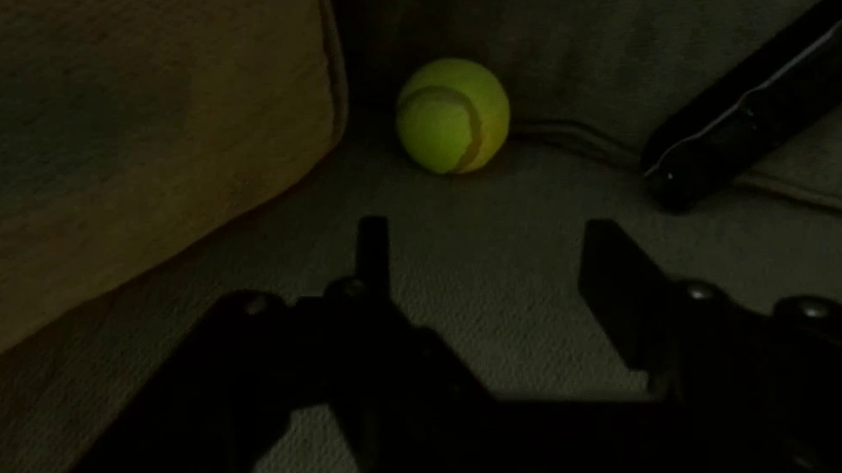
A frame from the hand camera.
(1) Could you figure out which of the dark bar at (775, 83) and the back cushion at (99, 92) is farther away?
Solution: the dark bar
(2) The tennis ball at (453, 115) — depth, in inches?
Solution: 12.9 inches
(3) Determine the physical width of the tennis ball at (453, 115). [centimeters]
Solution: 6.0 centimeters
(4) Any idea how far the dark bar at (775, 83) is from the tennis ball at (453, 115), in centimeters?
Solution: 16.0 centimeters
